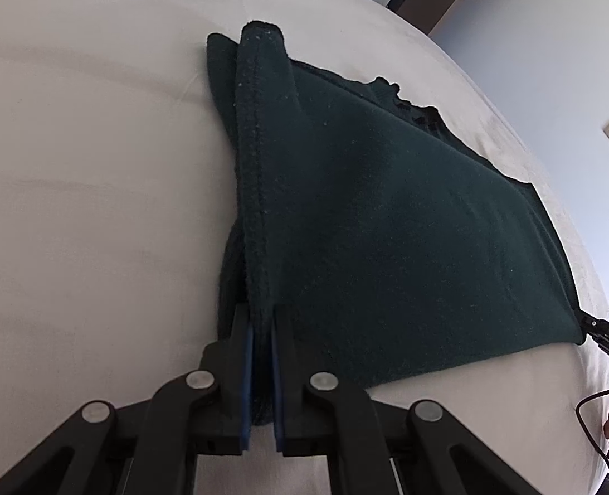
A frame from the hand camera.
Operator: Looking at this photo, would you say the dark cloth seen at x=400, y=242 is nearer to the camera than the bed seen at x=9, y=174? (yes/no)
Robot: No.
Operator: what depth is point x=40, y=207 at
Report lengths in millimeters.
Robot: 101 mm.
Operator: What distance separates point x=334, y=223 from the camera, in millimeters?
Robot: 171 mm.
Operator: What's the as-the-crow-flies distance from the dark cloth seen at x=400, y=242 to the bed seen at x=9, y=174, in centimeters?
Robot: 19.9 cm.
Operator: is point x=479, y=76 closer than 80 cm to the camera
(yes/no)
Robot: No.
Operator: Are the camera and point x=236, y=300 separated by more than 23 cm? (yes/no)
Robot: No.
